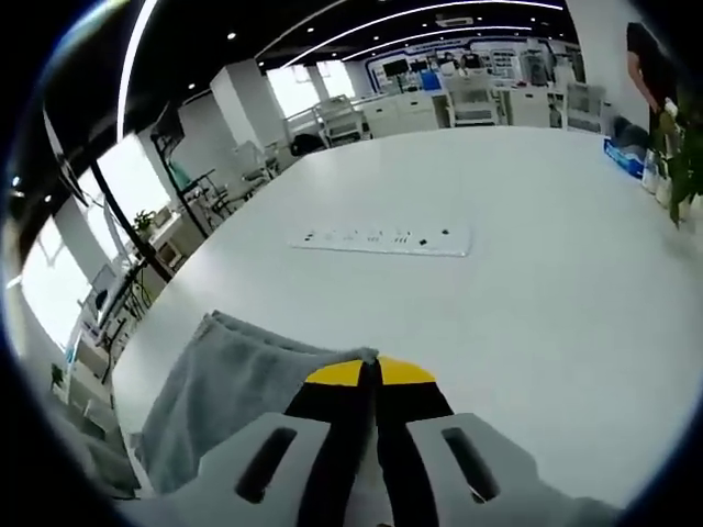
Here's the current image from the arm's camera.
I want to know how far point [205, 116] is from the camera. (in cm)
330.6 centimetres.
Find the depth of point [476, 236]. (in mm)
273 millimetres.
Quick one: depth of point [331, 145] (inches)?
95.1 inches.
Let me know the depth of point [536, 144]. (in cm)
42.4 centimetres.
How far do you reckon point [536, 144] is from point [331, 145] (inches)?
93.0 inches.
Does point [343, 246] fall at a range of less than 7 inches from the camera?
No.
